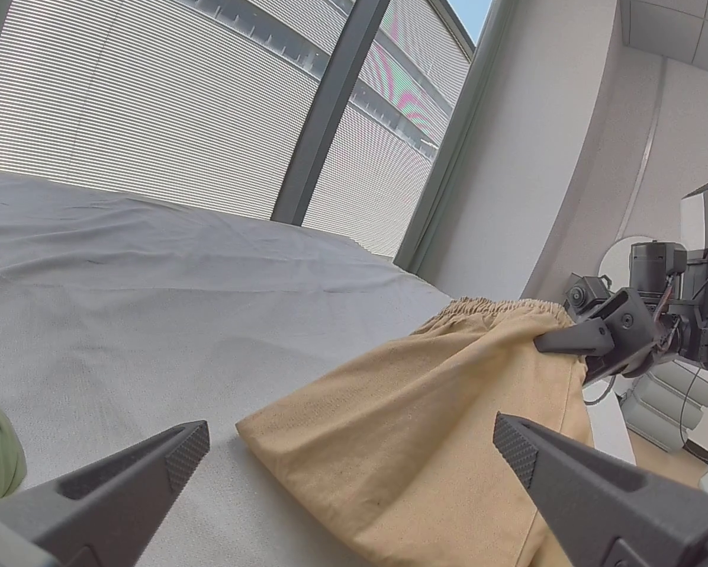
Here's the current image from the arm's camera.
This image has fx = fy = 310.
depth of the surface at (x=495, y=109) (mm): 1874
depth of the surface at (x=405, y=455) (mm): 164
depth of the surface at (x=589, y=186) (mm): 2087
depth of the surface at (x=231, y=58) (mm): 981
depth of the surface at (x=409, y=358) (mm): 220
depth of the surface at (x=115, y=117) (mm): 781
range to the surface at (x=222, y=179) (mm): 1212
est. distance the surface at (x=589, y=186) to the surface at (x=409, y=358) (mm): 2787
